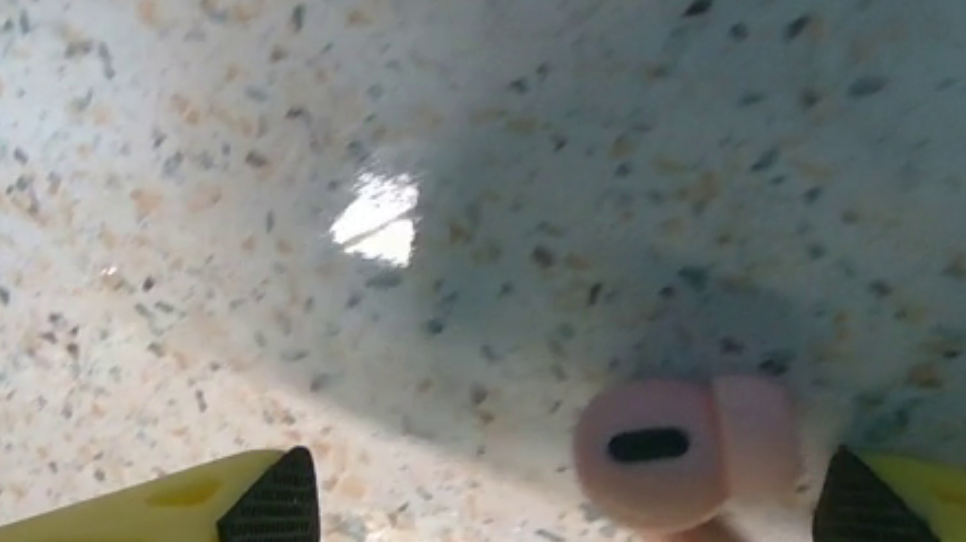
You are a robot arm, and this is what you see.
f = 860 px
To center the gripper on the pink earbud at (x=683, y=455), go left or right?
I'd say right.
